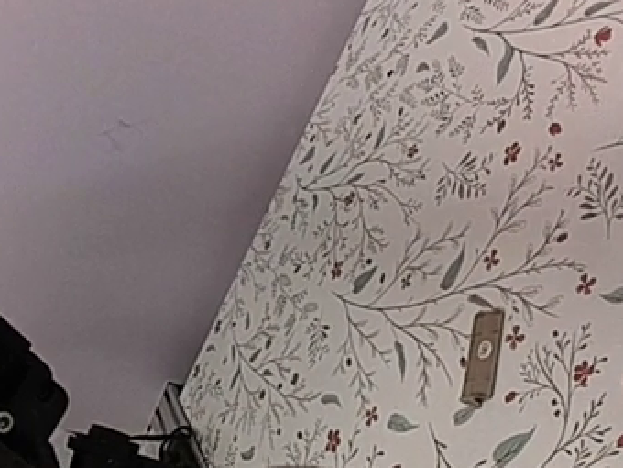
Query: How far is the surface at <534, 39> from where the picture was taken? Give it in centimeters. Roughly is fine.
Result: Somewhere near 44 centimeters.
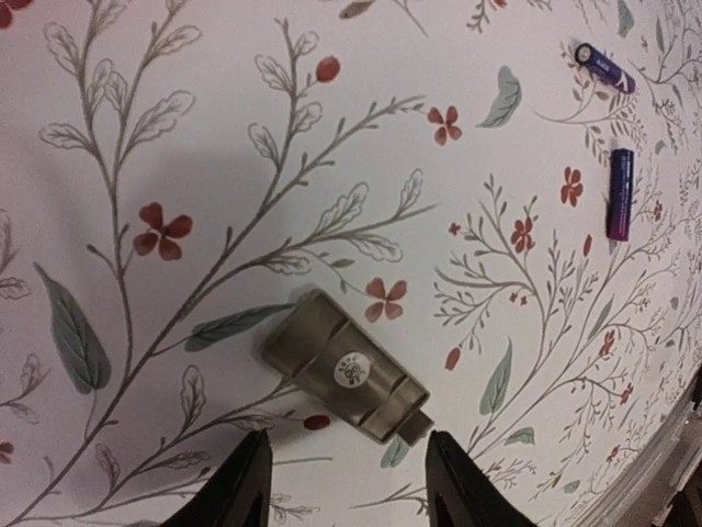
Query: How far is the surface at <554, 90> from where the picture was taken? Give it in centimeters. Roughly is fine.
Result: Somewhere near 12 centimeters.
